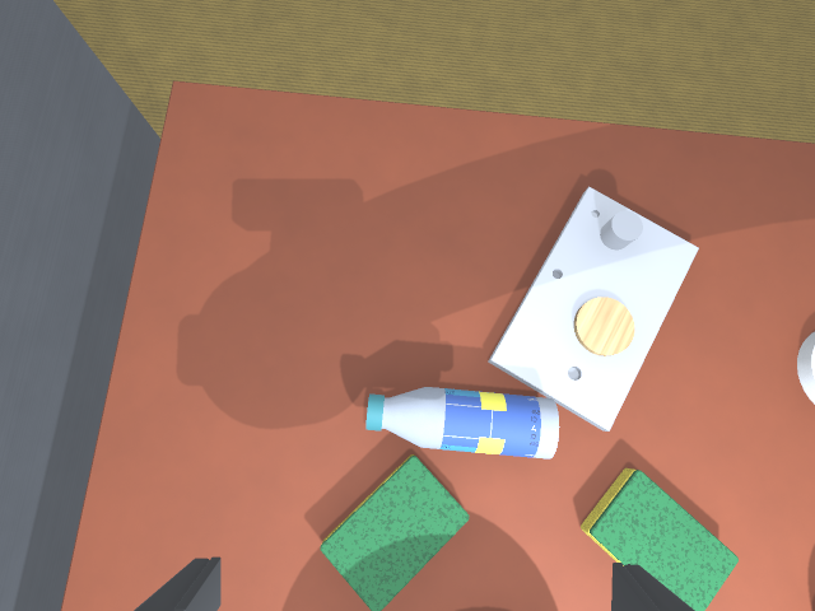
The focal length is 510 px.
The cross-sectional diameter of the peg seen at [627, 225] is 1 in.
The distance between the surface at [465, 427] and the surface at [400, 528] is 4 in.
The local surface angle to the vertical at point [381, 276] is 90°.
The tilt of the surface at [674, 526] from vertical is 90°.
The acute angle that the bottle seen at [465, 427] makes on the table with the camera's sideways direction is 5°.
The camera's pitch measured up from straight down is 13°.
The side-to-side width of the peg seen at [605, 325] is 2 in.
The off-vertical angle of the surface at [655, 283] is 90°.
